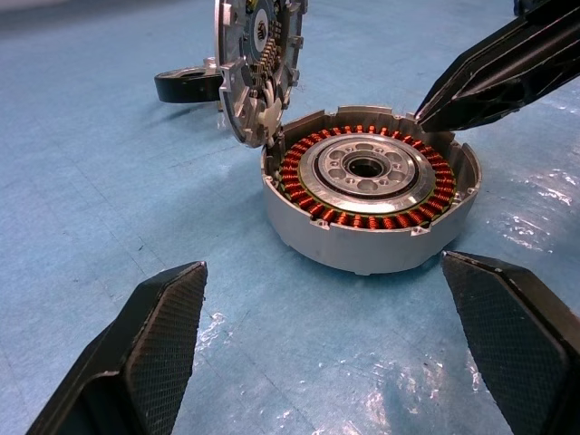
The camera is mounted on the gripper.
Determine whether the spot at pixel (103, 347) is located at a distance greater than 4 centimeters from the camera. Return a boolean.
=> True
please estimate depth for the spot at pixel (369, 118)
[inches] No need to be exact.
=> About 7 inches
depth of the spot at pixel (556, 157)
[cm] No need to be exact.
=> About 21 centimeters
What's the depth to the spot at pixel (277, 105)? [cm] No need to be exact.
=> About 16 centimeters
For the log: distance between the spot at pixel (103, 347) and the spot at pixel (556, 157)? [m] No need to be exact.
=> About 0.25 meters
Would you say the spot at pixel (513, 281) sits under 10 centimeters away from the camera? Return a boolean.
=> True
